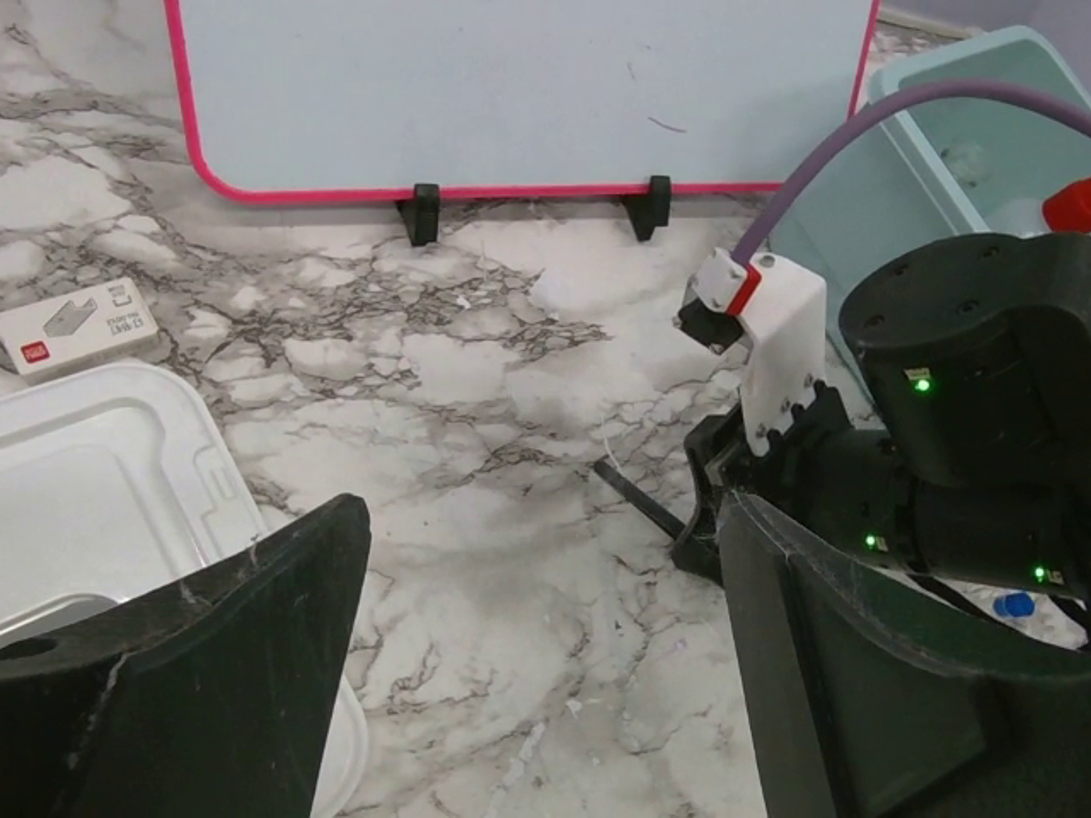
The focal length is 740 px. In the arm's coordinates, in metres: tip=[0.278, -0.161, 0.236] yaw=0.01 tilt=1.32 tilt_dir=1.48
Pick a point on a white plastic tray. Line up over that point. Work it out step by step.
White plastic tray: at (51, 501)
Spot straight below the gripper: (374, 646)
Offset right in the image ≈ -0.136 m
Offset up in the image ≈ 0.047 m
Image right, in the arm's axes = (cos(yaw), sin(yaw)) = (cos(0.01), sin(0.01)) = (1.000, 0.010)
Image up, in the arm's axes = (-sin(yaw), cos(yaw)) = (-0.010, 1.000)
Move = offset right * image right + offset up * image up = -0.136 * (1.000, 0.010) + 0.047 * (-0.010, 1.000) = (-0.136, 0.046) m
New position = tip + move = (0.278, -0.161) + (-0.136, 0.046) = (0.142, -0.115) m
Distance to move = sqrt((-0.136)^2 + 0.046^2) = 0.144 m
Already lined up (within 0.02 m)? 0.144 >= 0.02, so no
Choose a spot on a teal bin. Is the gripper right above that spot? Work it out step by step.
Teal bin: at (885, 203)
Spot straight below the gripper: (374, 646)
Offset right in the image ≈ 0.247 m
Offset up in the image ≈ 0.247 m
Image right, in the arm's axes = (cos(yaw), sin(yaw)) = (cos(0.01), sin(0.01)) = (1.000, 0.010)
Image up, in the arm's axes = (-sin(yaw), cos(yaw)) = (-0.010, 1.000)
Move = offset right * image right + offset up * image up = 0.247 * (1.000, 0.010) + 0.247 * (-0.010, 1.000) = (0.245, 0.249) m
New position = tip + move = (0.278, -0.161) + (0.245, 0.249) = (0.523, 0.088) m
Distance to move = sqrt(0.245^2 + 0.249^2) = 0.349 m
Lined up (within 0.02 m)? 0.349 >= 0.02, so no
